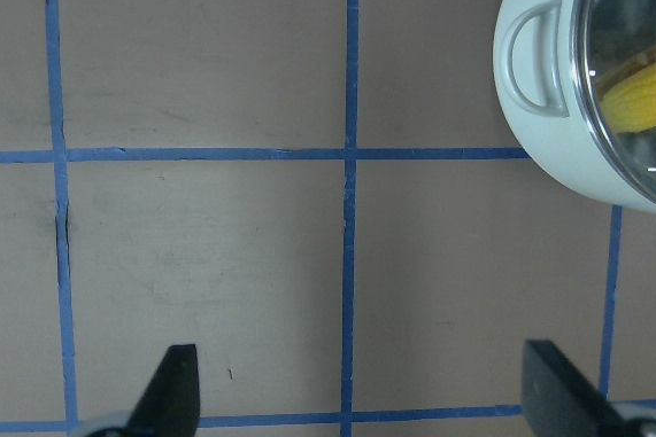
Input: how far is the pot handle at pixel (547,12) away from the gripper tips
Round it. Reply in plain English.
Output: Around 26 cm, I'd say.
Input: Estimate how far the corn sits to the left or right of the gripper tips. Round it. Reply in plain English.
Output: It comes to 22 cm to the right.
Input: what's the forward distance to the corn from the fingertips along the gripper's pointing direction
Round it. Reply in plain English.
Output: I'd say 22 cm.
